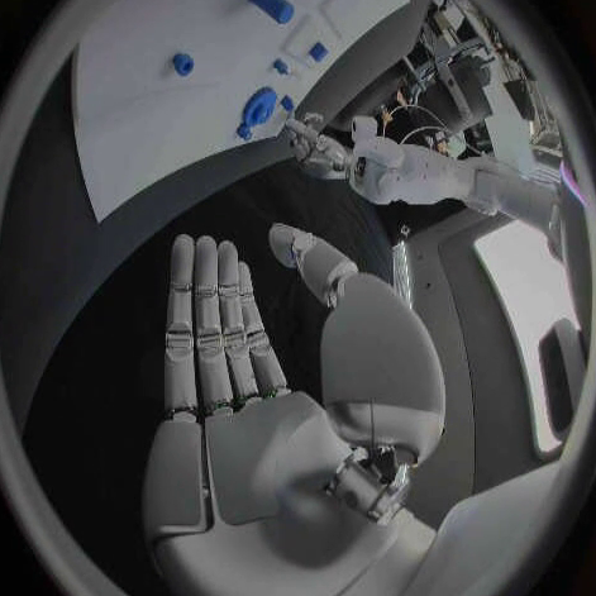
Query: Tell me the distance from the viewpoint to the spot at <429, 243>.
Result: 201.3 cm
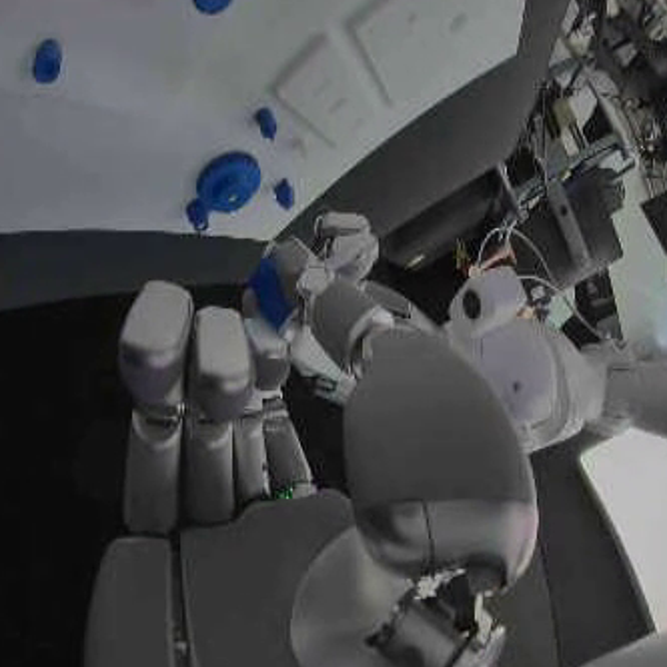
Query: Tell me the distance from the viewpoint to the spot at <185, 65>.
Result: 10.7 cm
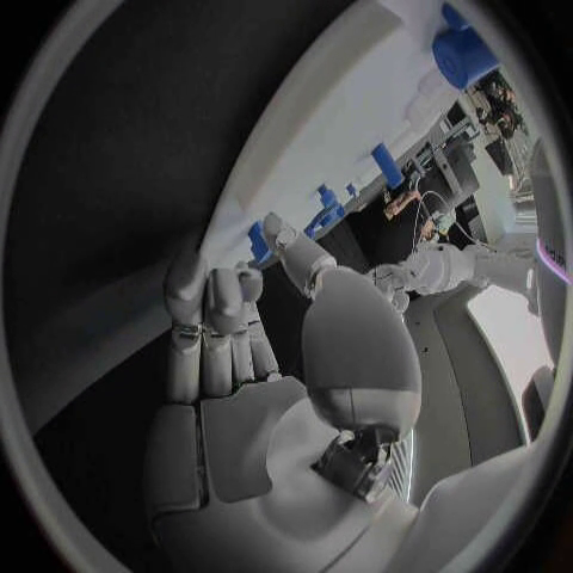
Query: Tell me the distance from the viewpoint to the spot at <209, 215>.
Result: 9.4 cm
